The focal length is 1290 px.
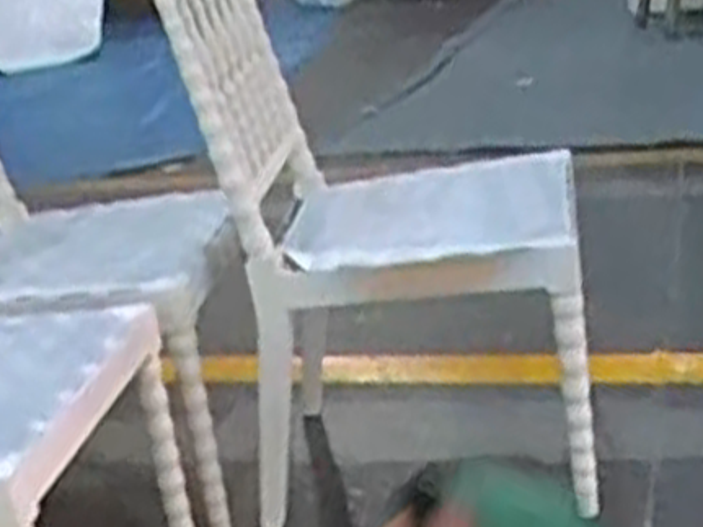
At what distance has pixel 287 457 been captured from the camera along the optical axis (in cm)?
201.7

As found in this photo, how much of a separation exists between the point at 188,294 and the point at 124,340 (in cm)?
19.0

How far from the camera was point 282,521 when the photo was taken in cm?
198.3

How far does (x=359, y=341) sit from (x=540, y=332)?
455mm

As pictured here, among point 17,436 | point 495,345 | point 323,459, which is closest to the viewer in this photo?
point 17,436

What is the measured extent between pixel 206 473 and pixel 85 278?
13.11 inches

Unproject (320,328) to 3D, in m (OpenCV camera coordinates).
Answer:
(-0.053, 0.111, 2.198)

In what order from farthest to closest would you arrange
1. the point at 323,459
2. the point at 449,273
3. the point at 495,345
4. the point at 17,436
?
1. the point at 495,345
2. the point at 323,459
3. the point at 449,273
4. the point at 17,436

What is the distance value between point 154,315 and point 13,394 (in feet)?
0.92

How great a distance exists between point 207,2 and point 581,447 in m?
0.81

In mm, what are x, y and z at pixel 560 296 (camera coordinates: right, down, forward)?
(288, 45, 1778)

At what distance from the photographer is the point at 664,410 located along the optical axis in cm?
209.6

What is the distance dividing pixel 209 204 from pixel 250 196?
16.18 inches

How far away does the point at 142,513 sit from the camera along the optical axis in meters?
1.95

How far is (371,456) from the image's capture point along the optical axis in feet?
7.19

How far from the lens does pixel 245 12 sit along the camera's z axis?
189.6cm

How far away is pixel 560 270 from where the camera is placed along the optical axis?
1670mm

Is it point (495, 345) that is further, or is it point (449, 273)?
point (495, 345)

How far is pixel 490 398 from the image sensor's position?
7.607ft

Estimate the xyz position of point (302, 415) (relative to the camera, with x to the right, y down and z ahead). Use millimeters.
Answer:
(-84, 260, 2220)

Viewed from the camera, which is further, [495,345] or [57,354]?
[495,345]

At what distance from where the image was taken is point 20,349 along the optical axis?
5.461ft

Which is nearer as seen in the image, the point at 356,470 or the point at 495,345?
the point at 356,470
